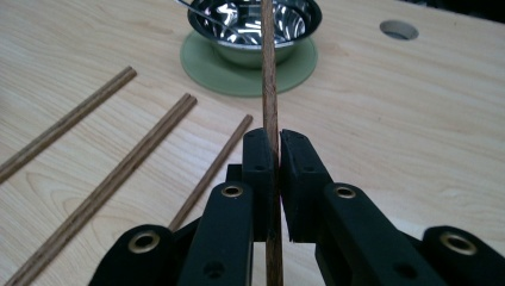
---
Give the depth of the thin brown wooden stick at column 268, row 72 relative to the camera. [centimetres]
12.6 centimeters.
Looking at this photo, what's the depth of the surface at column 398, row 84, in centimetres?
27.7 centimeters.
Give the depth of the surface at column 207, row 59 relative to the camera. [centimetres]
29.4 centimeters.
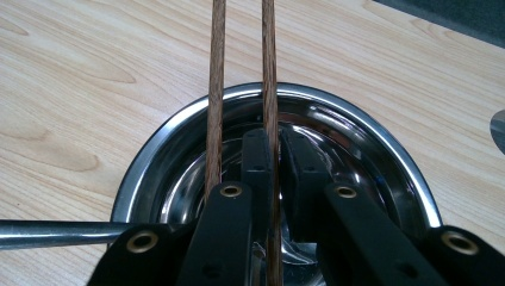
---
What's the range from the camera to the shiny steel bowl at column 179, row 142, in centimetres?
12.4 centimeters.
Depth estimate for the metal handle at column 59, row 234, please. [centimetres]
8.8 centimeters.
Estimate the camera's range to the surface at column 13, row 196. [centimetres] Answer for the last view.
15.4 centimeters.
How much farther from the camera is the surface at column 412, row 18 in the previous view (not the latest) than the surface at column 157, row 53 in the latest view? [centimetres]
16.1 centimeters.
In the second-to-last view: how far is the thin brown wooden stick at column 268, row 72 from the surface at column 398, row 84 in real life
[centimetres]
21.4 centimeters.
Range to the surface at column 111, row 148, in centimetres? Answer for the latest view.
16.9 centimeters.
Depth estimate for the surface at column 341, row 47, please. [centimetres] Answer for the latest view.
21.5 centimeters.
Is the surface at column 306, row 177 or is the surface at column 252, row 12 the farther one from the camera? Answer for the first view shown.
The surface at column 252, row 12.
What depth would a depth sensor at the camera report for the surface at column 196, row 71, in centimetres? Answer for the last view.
19.7 centimeters.
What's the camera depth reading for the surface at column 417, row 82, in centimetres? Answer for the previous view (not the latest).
28.0 centimeters.
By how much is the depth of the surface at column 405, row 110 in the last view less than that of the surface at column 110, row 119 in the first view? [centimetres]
5.0 centimeters.
